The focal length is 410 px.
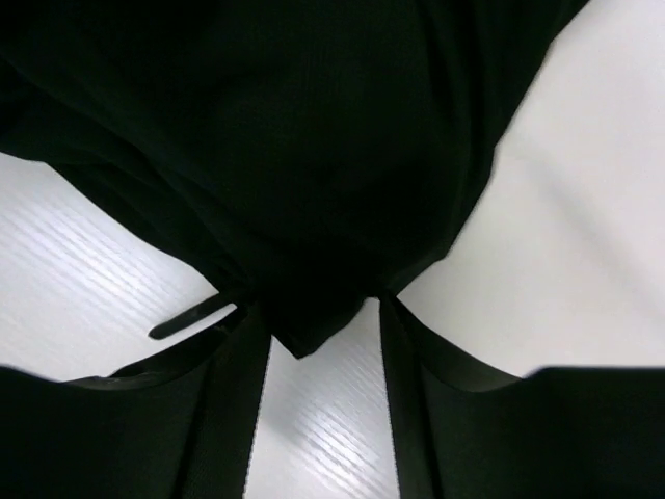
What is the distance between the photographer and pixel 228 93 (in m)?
0.138

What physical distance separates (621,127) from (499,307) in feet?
0.318

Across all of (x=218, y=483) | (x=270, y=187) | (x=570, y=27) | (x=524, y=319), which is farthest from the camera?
(x=524, y=319)

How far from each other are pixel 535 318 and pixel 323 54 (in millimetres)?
152

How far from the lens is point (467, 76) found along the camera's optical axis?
153 millimetres

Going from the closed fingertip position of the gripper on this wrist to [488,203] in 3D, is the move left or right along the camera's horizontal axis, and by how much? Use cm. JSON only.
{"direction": "right", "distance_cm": 7.1}

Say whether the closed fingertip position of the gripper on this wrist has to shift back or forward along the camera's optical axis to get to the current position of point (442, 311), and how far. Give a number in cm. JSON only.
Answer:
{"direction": "forward", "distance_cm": 3.9}

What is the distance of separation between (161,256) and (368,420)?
12.1 cm

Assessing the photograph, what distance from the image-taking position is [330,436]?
19.5 centimetres

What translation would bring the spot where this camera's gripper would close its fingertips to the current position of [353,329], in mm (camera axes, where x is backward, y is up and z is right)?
(-33, -18, 11)

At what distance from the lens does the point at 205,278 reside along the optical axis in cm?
16.1

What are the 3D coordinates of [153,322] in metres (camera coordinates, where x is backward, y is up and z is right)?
(-0.173, -0.032, -0.080)

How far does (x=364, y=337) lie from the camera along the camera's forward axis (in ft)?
0.606

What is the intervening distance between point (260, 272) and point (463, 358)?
0.087 meters

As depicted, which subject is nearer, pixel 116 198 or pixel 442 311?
pixel 116 198

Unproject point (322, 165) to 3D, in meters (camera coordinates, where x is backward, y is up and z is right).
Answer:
(-0.148, 0.029, -0.007)

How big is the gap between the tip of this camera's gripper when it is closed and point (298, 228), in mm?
28

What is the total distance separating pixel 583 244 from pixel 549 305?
0.106 feet

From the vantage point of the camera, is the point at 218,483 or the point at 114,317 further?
the point at 114,317

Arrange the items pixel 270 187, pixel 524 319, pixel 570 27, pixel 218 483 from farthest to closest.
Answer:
pixel 524 319 > pixel 570 27 > pixel 270 187 > pixel 218 483

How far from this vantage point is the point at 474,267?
0.186 meters

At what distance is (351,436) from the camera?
19.6 cm

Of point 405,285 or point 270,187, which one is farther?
point 405,285

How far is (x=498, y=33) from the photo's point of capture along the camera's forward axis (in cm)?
15.1

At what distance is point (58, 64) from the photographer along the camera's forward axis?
0.128 m

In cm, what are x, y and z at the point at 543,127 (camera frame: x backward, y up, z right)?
(-17.5, 5.2, 8.8)

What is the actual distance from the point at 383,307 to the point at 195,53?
4.13 inches
